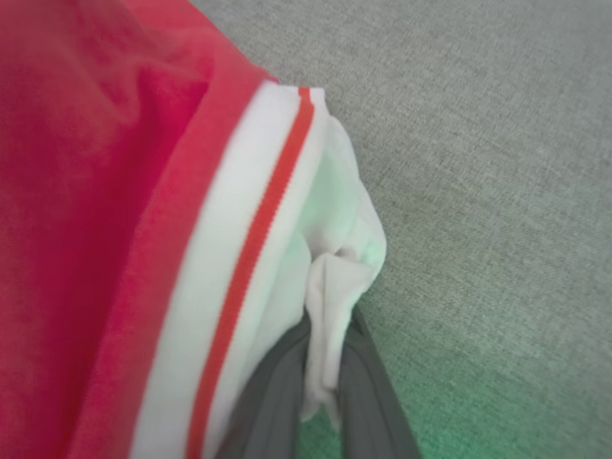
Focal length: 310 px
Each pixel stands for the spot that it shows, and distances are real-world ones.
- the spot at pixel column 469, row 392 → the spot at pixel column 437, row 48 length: 12.2 cm
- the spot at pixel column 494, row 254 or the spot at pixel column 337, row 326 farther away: the spot at pixel column 494, row 254
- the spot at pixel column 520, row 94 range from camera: 11.4 cm
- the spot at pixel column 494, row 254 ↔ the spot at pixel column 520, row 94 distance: 6.7 cm
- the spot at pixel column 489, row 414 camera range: 8.1 cm
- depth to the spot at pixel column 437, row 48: 12.0 cm
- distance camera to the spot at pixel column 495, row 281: 9.1 cm
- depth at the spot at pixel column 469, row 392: 8.3 cm
